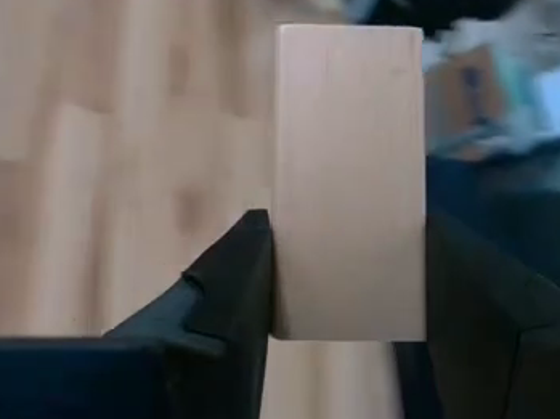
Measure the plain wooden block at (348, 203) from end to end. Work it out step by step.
Real size ≈ 6.2 cm
Edges: (348, 26), (348, 339)
Size in pixels = 339 - 26 = 313 px
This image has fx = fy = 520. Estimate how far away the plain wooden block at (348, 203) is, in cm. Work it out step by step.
Distance from the camera = focal length × real size / size in pixels = 520 × 6.2 / 313 = 10.3 cm
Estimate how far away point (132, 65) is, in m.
0.401
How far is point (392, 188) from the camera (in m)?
0.102
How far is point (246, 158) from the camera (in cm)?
46.4
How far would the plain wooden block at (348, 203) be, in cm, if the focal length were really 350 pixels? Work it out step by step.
Distance from the camera = focal length × real size / size in pixels = 350 × 6.2 / 313 = 6.9 cm
